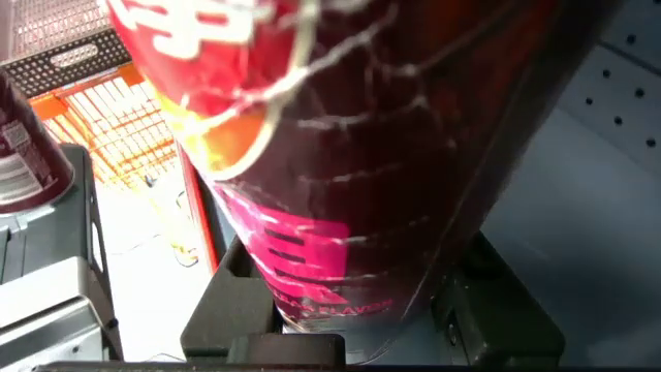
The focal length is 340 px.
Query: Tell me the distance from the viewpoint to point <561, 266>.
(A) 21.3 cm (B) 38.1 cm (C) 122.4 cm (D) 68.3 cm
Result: (A) 21.3 cm
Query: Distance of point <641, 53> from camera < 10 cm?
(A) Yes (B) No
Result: (B) No
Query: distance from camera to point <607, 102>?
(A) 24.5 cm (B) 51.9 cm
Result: (A) 24.5 cm
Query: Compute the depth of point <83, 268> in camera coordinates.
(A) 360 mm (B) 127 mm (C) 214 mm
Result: (A) 360 mm
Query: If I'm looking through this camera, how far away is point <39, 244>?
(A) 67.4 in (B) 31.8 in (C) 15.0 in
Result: (C) 15.0 in
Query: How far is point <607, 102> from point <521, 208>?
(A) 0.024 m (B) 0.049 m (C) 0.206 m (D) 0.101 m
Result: (D) 0.101 m
